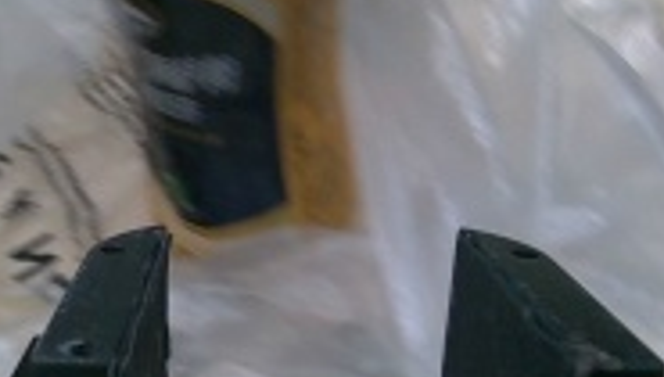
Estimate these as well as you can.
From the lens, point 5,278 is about 0.227 m away.
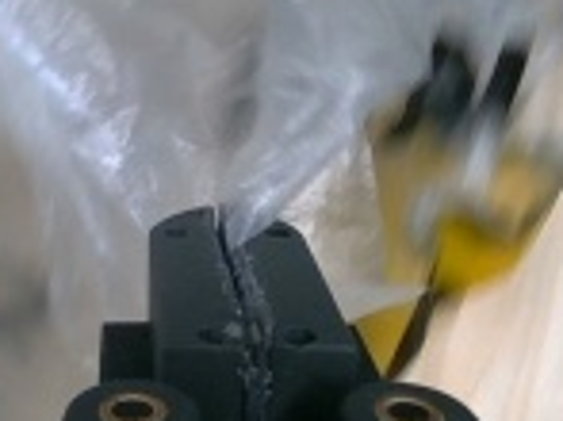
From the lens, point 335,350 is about 0.081 m away.
